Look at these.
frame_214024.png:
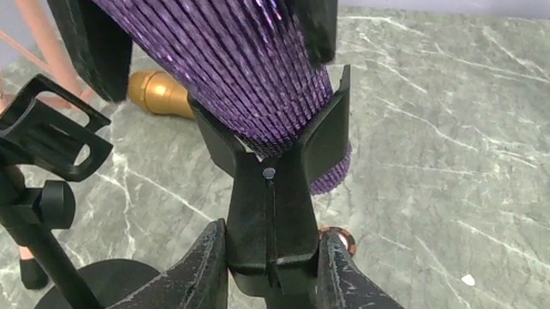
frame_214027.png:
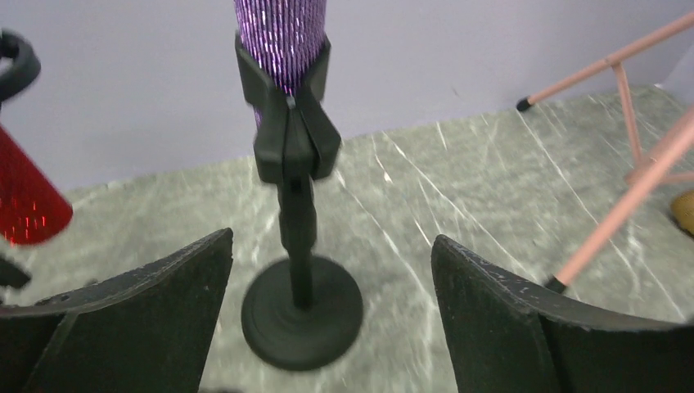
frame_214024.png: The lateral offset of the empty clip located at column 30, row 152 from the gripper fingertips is 0.127 m left.
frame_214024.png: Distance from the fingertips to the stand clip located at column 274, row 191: 0.015 m.
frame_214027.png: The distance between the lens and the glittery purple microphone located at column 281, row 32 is 0.155 m.
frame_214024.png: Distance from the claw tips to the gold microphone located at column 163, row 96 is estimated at 0.411 m.
